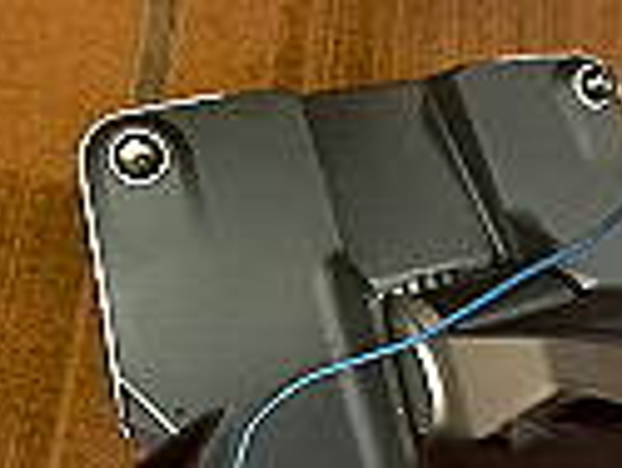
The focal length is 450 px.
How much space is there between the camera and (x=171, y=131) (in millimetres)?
430

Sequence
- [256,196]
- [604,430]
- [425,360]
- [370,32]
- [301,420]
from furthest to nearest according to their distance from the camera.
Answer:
[370,32] > [256,196] > [301,420] > [425,360] > [604,430]

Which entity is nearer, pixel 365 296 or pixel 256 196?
pixel 365 296

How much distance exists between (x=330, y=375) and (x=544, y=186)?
32.8 centimetres

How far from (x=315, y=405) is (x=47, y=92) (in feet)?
1.941

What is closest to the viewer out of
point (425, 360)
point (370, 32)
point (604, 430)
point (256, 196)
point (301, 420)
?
point (604, 430)

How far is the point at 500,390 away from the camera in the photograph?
298mm

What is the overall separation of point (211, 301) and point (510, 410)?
9.80 inches

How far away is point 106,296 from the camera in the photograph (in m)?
0.389

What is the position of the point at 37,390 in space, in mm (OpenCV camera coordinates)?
(-381, 219, 616)

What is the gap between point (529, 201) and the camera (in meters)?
0.505

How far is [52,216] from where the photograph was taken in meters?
0.646

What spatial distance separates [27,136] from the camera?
644 mm

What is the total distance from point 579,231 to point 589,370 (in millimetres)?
324

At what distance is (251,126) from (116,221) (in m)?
0.159

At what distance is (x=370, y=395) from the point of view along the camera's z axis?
0.381 meters

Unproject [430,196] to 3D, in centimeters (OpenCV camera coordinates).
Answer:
(13.3, -4.2, 51.0)

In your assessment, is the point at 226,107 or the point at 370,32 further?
the point at 370,32

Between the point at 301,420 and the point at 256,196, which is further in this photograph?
the point at 256,196

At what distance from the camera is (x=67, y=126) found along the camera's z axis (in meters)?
0.664

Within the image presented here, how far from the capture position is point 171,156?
1.386 ft

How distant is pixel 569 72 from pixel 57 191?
0.709 metres

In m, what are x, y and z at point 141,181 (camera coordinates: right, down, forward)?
(-0.156, -0.048, 0.410)
